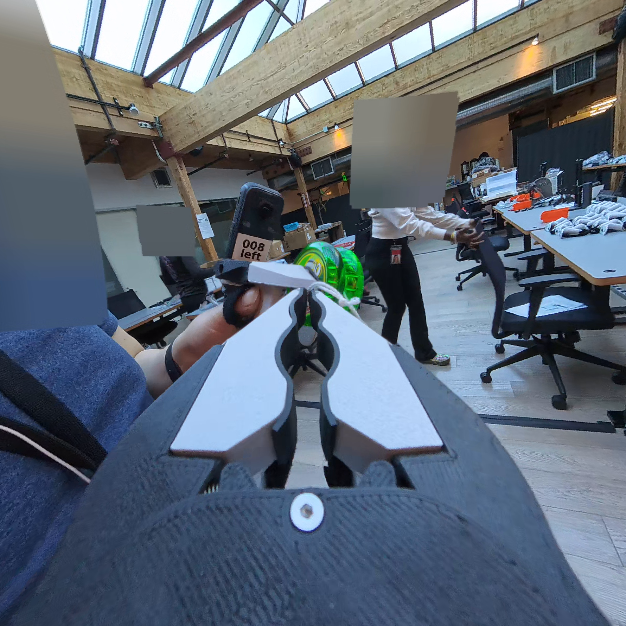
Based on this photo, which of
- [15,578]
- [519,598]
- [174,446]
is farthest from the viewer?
[15,578]

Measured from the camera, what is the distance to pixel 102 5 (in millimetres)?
3600

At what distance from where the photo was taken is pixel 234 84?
3.962 m

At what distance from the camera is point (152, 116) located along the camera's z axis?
4585 mm

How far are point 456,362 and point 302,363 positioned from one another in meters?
1.217

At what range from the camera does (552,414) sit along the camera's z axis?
4.861 ft

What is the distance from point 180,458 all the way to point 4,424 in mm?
194

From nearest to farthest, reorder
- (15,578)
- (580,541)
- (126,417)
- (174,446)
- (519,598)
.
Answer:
1. (519,598)
2. (174,446)
3. (15,578)
4. (126,417)
5. (580,541)

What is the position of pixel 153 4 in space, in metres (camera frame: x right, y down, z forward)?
(-2.268, -4.366, 4.047)

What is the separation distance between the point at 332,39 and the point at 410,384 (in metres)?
4.566

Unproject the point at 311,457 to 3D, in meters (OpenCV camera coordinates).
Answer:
(-0.010, 0.847, 1.648)

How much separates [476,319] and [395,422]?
9.877 ft

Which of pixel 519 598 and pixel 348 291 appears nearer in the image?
pixel 519 598

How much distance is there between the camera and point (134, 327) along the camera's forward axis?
2.848 metres

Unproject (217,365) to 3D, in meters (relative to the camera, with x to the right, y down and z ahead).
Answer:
(-0.029, 0.016, 0.087)

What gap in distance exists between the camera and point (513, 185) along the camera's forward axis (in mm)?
4844

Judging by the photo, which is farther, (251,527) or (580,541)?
(580,541)

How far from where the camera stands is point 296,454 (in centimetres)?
169.4

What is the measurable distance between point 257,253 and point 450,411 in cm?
26.7

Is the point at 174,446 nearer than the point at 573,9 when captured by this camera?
Yes

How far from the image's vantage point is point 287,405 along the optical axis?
0.243ft

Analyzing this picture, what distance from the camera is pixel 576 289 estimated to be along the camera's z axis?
1717 mm

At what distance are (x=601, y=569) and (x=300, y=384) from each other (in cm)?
185.6
